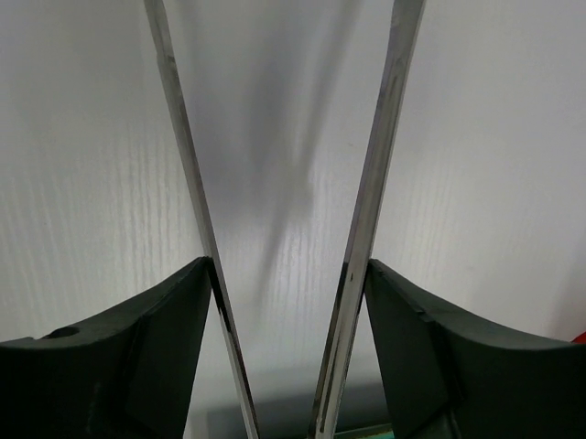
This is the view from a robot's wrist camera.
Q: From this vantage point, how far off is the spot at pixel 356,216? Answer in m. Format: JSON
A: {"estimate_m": 0.208}
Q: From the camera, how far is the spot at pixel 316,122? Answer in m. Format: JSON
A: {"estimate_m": 0.187}
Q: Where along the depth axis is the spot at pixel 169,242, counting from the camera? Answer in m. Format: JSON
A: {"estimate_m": 0.192}
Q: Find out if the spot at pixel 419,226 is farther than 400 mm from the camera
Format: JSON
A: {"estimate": false}
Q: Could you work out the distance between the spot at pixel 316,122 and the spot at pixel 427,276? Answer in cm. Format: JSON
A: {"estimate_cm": 12.3}
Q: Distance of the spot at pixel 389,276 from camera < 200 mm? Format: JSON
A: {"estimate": true}
